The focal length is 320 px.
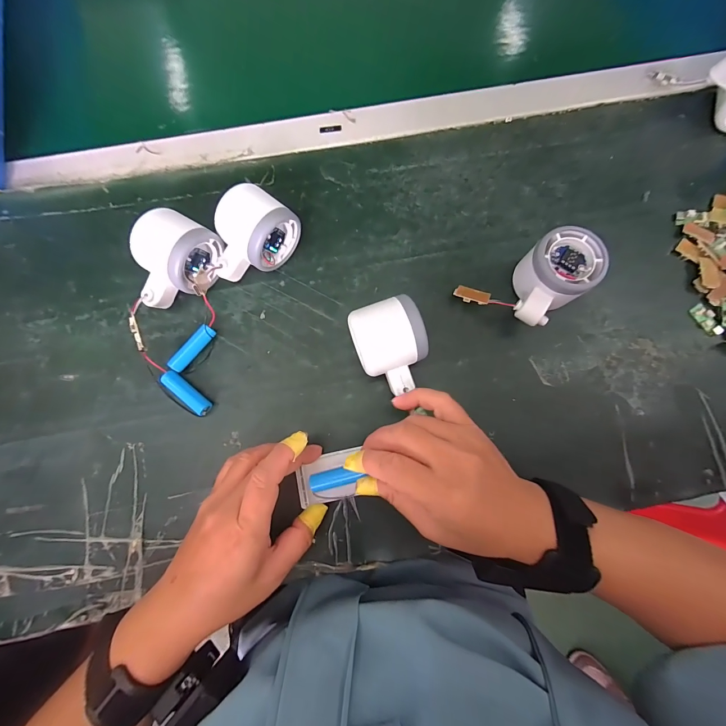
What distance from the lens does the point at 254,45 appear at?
63.4cm

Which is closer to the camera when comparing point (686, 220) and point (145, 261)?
point (145, 261)

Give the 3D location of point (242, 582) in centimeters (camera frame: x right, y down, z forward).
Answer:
(-8.1, 14.7, 21.6)

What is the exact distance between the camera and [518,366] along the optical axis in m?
0.303

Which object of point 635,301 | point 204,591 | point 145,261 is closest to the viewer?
point 204,591

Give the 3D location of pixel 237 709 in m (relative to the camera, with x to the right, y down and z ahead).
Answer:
(-0.079, 0.218, 0.203)

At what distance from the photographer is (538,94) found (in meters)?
0.358

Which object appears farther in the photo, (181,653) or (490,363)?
(490,363)

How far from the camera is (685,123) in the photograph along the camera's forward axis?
355 mm

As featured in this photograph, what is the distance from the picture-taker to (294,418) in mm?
296

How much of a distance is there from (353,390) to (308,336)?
6.8 centimetres

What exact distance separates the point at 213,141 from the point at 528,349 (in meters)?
0.388

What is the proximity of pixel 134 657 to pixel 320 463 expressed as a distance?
16.7 centimetres

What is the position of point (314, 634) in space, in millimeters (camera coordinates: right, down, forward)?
(-36, 203, 242)

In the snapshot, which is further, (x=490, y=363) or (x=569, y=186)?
(x=569, y=186)

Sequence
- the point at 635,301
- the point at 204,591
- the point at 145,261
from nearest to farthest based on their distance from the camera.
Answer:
the point at 204,591
the point at 145,261
the point at 635,301

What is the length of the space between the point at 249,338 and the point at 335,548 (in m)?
0.203

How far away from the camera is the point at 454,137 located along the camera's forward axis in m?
0.348

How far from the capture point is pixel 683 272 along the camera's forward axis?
32.1 centimetres

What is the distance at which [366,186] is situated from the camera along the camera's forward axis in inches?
13.31

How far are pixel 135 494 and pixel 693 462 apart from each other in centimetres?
49.1

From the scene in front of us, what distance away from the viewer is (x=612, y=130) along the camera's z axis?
1.148ft

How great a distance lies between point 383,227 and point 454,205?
0.078 meters
